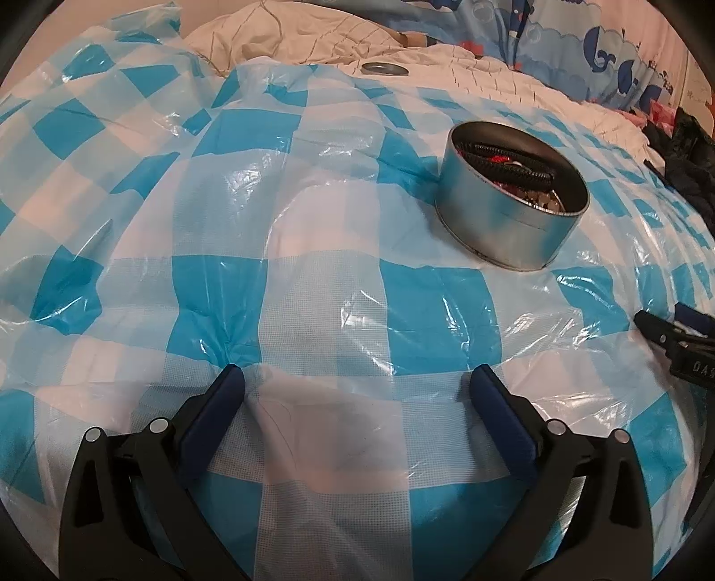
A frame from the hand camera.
Locate the blue-and-white checked plastic sheet and estimate the distance from the camera (centimeters).
=> (313, 276), 12.2 cm
Give a pixel on the round silver tin, and its distance along the optical axis in centimeters.
=> (509, 214), 11.8 cm
What's the depth of the spot at (130, 195) in this frame in centimeters? Number only.
=> 12.9
Point to the flat metal lid, then give the depth in centimeters.
=> (384, 68), 45.3 cm
